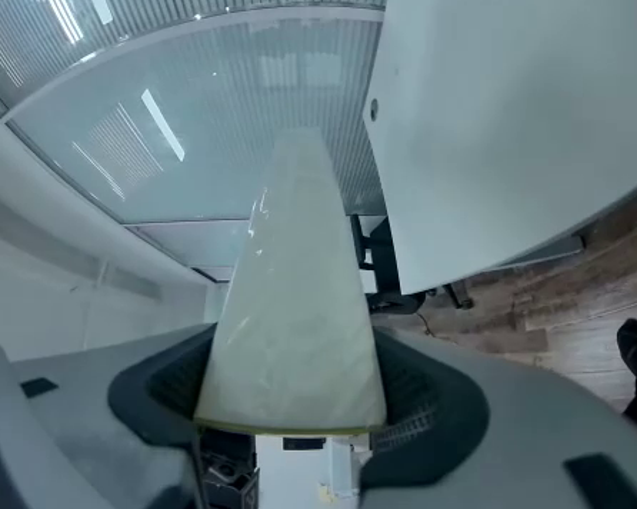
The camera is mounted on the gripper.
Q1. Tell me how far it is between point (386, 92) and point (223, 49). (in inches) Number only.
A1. 17.9

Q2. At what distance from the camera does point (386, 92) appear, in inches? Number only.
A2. 17.2

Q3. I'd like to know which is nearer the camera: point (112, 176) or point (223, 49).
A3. point (223, 49)

